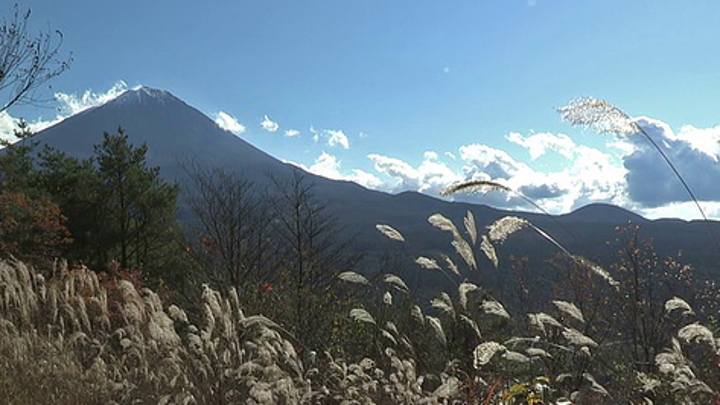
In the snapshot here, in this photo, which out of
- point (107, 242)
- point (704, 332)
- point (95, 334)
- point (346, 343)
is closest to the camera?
point (704, 332)

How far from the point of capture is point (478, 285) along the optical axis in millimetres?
3568

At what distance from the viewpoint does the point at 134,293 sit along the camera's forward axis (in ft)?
16.6

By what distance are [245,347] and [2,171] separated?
28.7 m

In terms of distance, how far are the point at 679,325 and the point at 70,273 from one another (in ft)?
58.6

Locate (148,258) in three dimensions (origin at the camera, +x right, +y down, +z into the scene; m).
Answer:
(-9.06, 2.38, 26.53)

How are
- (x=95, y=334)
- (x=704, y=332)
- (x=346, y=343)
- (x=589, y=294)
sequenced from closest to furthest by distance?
(x=704, y=332)
(x=95, y=334)
(x=346, y=343)
(x=589, y=294)

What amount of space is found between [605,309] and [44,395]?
16420mm

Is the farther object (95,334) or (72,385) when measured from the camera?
(95,334)

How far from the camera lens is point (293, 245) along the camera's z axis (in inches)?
800

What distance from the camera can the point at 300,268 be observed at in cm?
1636

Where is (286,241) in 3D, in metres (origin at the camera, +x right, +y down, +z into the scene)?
(-2.61, 1.39, 22.31)

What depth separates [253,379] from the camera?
12.4ft

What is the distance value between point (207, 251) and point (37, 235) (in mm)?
7354

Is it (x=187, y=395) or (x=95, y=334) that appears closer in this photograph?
(x=187, y=395)

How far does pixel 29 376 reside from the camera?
164 inches

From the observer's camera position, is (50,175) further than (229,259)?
Yes

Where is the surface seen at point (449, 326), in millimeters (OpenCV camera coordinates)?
(784, 1091, 5566)

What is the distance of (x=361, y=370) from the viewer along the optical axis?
4.40 m

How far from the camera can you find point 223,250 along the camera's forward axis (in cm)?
2022

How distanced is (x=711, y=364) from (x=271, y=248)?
58.1 feet

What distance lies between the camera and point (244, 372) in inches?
172

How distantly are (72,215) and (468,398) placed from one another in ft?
85.9
